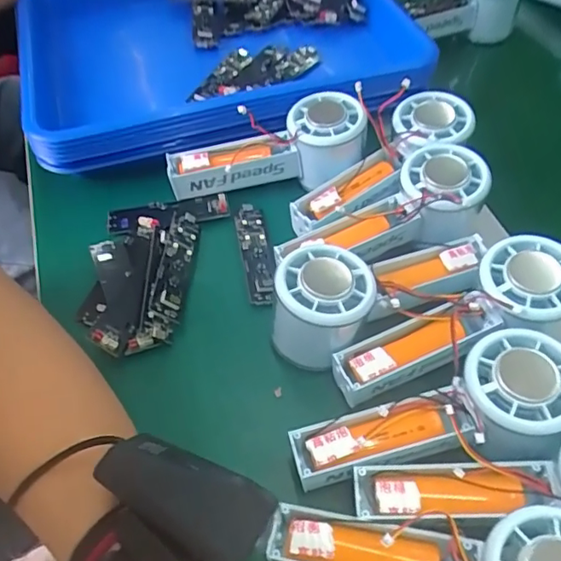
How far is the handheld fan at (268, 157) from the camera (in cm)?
42.1
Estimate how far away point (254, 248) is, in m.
0.386
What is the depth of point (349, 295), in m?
0.314
